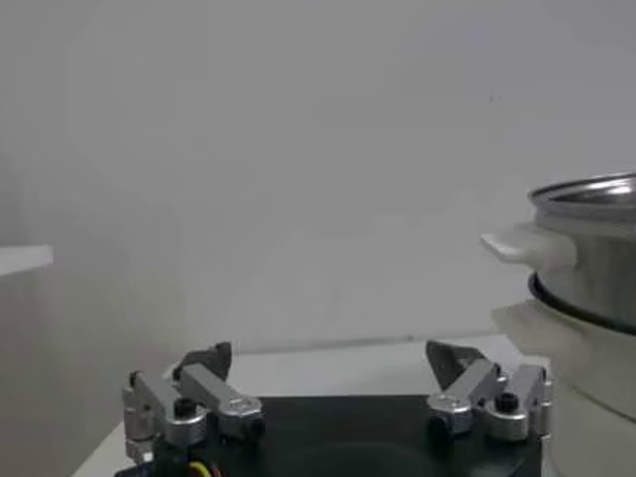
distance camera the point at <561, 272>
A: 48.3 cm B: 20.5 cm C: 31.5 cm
C
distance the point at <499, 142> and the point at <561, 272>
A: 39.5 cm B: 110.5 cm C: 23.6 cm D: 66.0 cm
A
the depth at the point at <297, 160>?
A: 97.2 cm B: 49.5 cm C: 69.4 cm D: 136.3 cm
C
